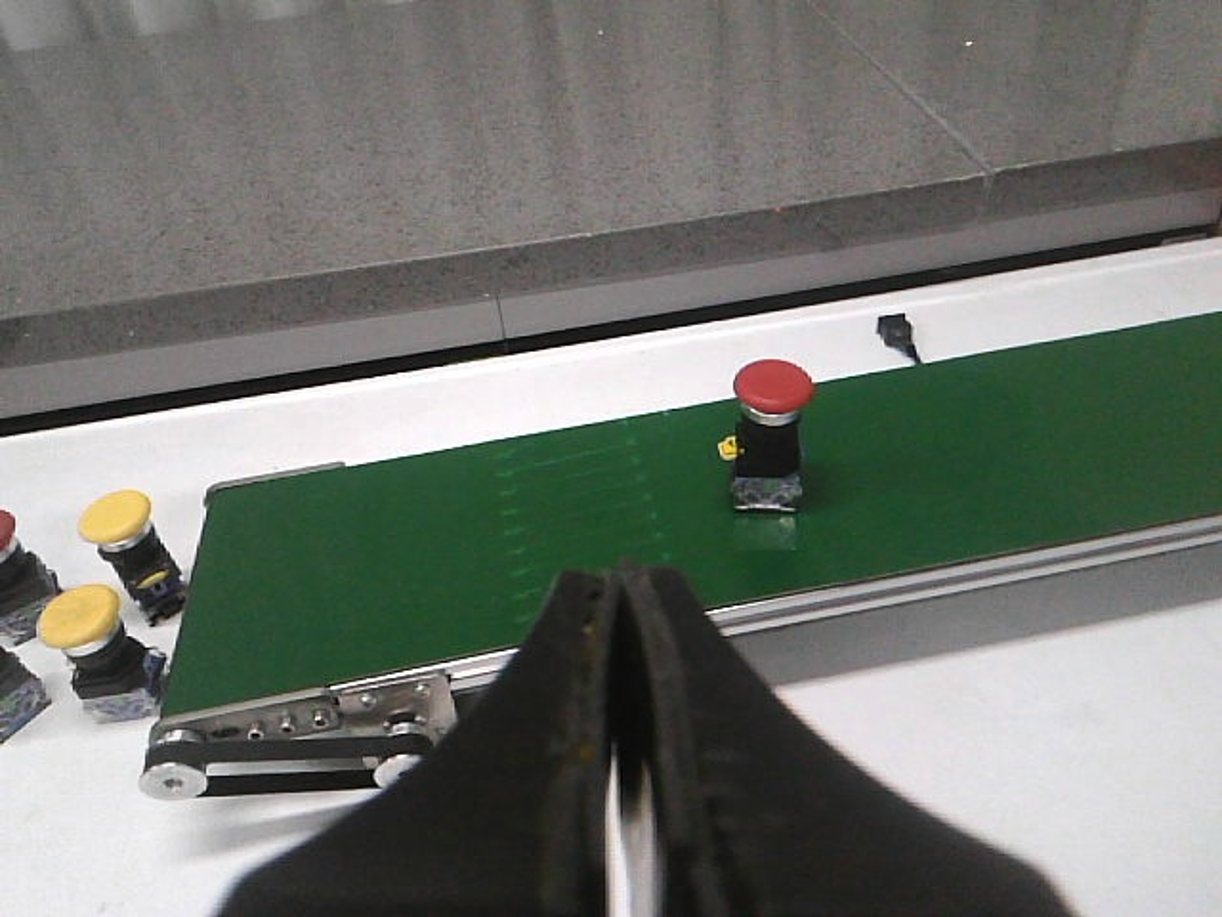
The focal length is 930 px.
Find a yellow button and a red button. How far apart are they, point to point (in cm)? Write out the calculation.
Yellow button: pixel (117, 516), depth ≈ 51.4 cm
Red button: pixel (774, 386), depth ≈ 44.7 cm
Difference in the image plane ≈ 35.4 cm
Depth difference = 51.4 - 44.7 = 6.7 cm
Total distance = √(difference in the image plane² + depth difference²) = √(35.4² + 6.7²) = 36.0 cm
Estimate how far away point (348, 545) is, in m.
0.49
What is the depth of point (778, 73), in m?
0.87
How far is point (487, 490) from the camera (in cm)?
51.4
